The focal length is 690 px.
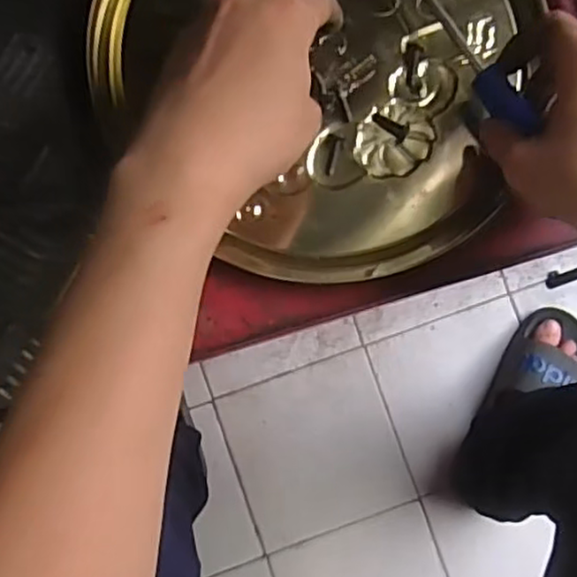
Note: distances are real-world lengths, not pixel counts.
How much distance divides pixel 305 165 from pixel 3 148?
17.0 cm

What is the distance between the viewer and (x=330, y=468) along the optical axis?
0.822 m

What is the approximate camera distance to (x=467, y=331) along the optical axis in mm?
848

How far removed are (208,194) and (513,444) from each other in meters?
0.520

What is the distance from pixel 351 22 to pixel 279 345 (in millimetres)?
476

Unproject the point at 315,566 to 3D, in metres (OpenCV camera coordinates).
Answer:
(0.033, 0.335, 0.802)

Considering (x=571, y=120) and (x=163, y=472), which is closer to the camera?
(x=163, y=472)

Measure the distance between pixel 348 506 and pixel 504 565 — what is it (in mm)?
195

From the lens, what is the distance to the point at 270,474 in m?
0.816

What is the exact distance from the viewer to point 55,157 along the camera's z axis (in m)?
0.397

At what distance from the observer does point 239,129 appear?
289 mm

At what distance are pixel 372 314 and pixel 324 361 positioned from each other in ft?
0.277

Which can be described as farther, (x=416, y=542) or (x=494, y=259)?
(x=416, y=542)

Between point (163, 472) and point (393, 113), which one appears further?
point (393, 113)

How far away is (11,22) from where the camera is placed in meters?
0.407

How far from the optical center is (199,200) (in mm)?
275

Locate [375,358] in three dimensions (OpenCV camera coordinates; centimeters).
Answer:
(10.8, 8.7, 84.1)

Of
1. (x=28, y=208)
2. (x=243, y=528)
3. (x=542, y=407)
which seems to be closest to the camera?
(x=28, y=208)

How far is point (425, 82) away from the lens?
0.411 m

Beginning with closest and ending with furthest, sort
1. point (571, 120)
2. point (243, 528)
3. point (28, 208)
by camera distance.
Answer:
point (571, 120)
point (28, 208)
point (243, 528)

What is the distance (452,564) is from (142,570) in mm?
620

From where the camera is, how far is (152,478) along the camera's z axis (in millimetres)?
273

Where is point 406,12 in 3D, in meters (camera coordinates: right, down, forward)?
(0.070, -0.160, 0.418)
